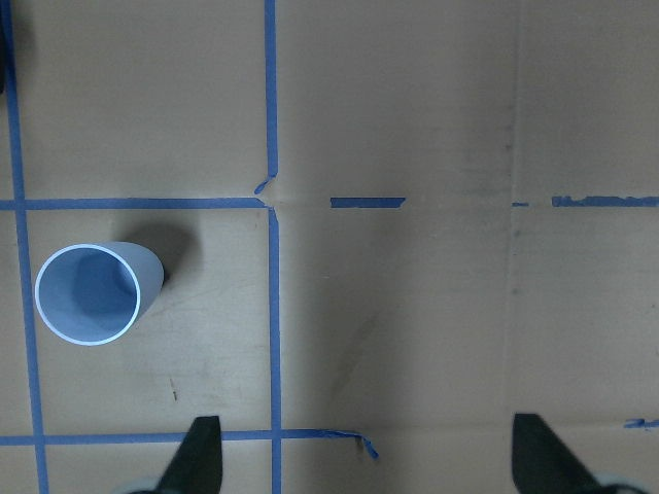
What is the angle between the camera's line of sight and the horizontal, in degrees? 82°
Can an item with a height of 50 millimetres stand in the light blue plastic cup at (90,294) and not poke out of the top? yes
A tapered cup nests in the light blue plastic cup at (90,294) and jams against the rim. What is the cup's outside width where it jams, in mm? 73 millimetres
